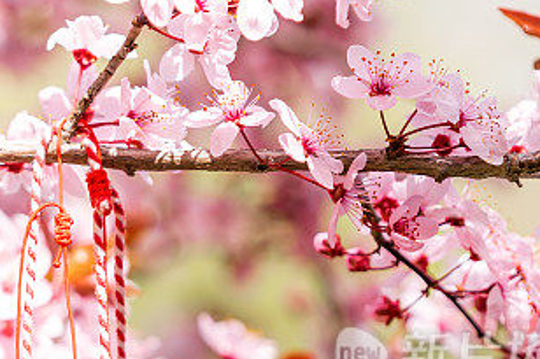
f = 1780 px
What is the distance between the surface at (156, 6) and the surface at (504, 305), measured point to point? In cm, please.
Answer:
Best guess: 14.6 cm.
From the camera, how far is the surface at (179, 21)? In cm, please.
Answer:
About 46.0 cm from the camera.
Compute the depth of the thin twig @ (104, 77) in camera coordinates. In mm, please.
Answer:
The depth is 464 mm.
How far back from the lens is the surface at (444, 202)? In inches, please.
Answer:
Roughly 19.5 in.
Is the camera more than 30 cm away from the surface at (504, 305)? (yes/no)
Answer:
Yes.
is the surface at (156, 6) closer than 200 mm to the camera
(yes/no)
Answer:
No.
